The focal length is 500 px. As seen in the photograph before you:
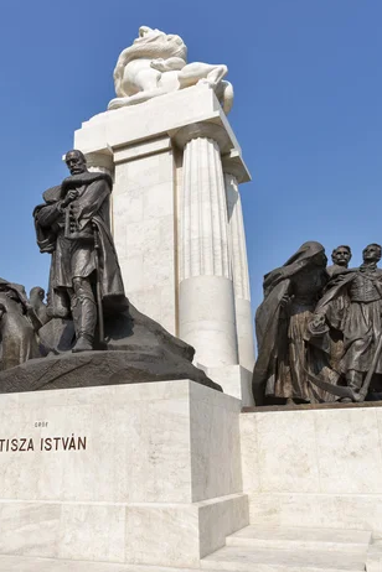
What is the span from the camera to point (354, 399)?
8209mm

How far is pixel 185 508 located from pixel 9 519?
2.25m

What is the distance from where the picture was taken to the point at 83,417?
6.16 m

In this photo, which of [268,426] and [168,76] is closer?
[268,426]

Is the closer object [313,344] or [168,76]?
[313,344]

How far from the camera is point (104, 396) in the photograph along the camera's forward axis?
20.4 feet

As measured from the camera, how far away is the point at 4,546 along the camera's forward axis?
18.5 feet

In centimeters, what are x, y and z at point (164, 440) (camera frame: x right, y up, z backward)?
(-31, -181, -573)

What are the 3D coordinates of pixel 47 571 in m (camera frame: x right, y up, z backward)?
(-1.45, -2.89, -4.81)

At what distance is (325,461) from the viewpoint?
732 cm

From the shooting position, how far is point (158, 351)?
23.3ft

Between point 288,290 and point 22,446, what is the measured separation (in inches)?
213

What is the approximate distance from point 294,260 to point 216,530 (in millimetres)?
5454

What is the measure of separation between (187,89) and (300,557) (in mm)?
11923

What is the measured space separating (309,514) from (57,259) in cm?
530

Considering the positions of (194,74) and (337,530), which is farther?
(194,74)

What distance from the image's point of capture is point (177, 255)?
12.6m

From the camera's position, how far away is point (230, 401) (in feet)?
25.1

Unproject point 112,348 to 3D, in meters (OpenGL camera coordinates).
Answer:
(-1.21, -0.96, -7.56)

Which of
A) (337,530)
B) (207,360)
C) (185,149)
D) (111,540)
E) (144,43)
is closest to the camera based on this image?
(111,540)

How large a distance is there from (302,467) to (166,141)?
9.24 meters

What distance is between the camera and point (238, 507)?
6.61 meters

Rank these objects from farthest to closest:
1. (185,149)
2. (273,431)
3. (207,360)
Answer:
(185,149) > (207,360) > (273,431)
